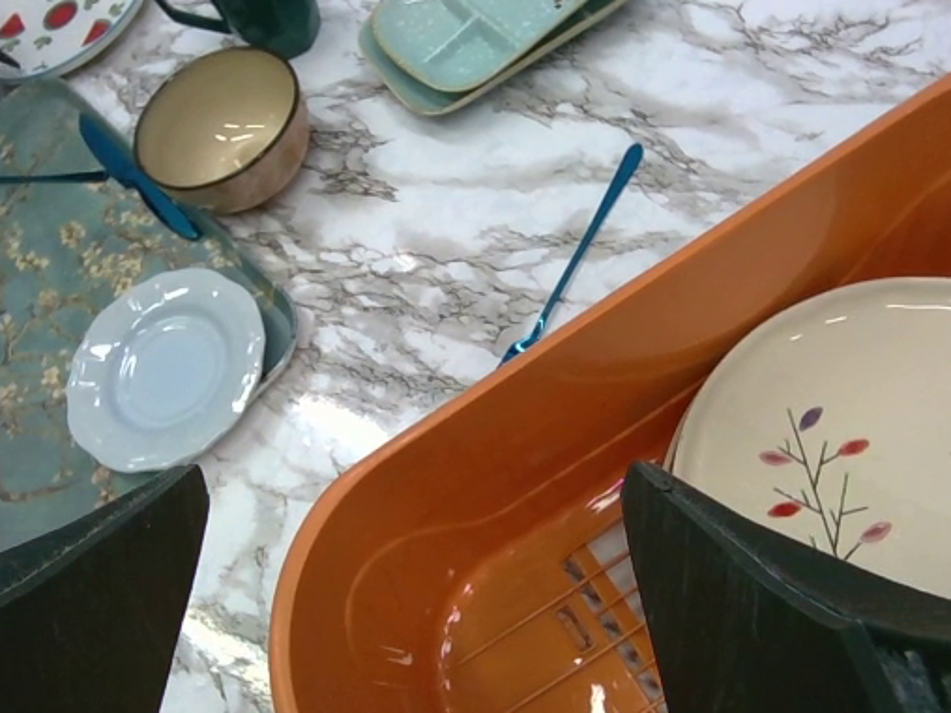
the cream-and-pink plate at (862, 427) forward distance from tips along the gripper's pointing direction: 10cm
